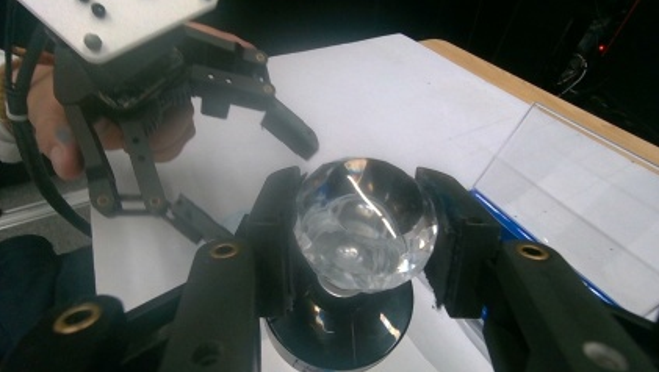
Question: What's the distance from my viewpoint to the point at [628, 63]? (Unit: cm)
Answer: 150.7

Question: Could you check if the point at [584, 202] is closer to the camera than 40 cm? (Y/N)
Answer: Y

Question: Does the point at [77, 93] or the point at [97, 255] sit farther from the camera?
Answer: point at [97, 255]

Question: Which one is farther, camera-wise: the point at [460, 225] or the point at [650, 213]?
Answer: point at [650, 213]

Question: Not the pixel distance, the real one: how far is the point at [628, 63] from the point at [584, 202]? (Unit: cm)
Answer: 172.1

